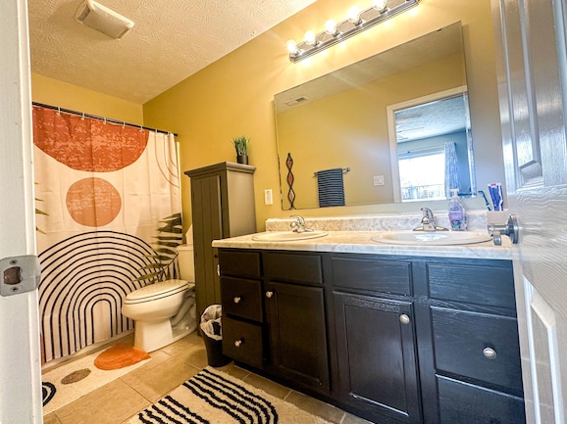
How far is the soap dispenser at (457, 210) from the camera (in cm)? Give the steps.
Edge pixels: (455, 189), (459, 230)
True size ≈ 20.8 cm
Size in the image = √((459 - 455)² + (230 - 189)²) = 41 px
Focal length ≈ 250 px
Depth = focal length × true size / size in the image = 250 × 20.8 / 41 = 126.8 cm
